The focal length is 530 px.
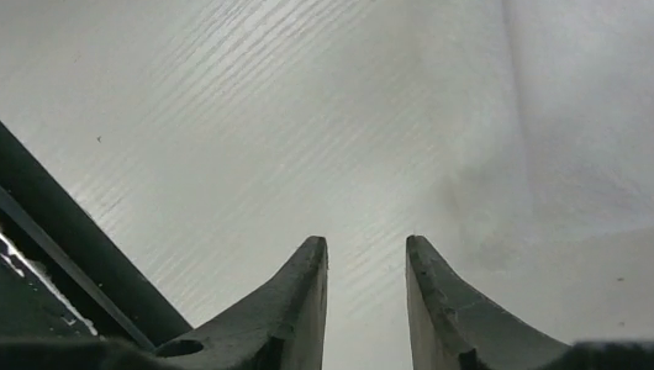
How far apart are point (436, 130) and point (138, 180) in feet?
0.442

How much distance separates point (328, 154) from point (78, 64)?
0.115 meters

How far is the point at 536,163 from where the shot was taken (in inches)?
7.90

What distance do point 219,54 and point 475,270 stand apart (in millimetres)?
138

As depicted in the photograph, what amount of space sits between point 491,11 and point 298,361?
151mm

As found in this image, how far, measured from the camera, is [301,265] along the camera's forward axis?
11.7 cm

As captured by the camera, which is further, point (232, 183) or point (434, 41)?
point (232, 183)

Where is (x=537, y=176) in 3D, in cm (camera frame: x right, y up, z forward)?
(8.2, 0.3, 20.2)

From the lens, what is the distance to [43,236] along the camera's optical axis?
27.1cm

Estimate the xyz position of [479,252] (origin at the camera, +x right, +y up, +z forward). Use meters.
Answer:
(0.064, -0.028, 0.218)

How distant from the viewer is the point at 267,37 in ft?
0.702

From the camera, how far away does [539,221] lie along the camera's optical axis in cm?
20.7

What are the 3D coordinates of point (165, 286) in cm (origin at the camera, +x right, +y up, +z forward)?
(-7.6, -4.8, 26.1)

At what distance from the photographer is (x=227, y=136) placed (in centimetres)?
23.0

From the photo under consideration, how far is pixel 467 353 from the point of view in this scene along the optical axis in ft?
0.224

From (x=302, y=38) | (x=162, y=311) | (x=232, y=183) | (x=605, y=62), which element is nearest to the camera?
(x=605, y=62)

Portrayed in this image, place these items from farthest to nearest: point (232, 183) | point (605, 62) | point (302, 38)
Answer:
point (232, 183)
point (302, 38)
point (605, 62)

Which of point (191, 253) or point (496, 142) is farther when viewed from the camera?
point (191, 253)

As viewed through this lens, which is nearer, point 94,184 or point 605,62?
point 605,62

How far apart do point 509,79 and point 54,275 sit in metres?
0.235

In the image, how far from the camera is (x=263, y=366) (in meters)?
0.066

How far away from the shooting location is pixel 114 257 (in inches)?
10.42

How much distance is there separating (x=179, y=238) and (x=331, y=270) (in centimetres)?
7.2
